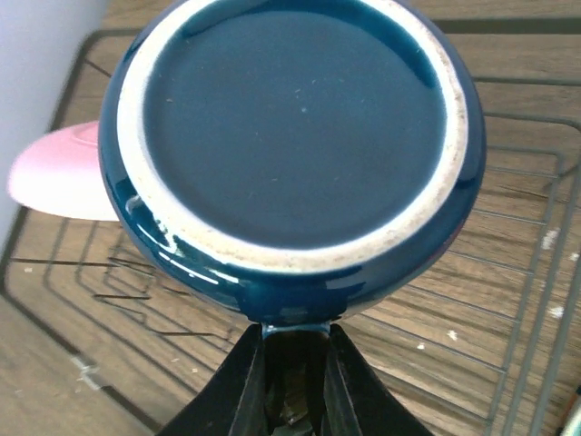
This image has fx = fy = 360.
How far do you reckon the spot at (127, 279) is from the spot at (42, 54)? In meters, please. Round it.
0.40m
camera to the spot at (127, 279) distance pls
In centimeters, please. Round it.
39cm
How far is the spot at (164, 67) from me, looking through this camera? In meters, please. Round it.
0.07m
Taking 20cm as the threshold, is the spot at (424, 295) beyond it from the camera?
Yes
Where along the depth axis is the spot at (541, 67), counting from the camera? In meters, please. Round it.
0.25m
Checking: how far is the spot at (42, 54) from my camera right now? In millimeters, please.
537mm
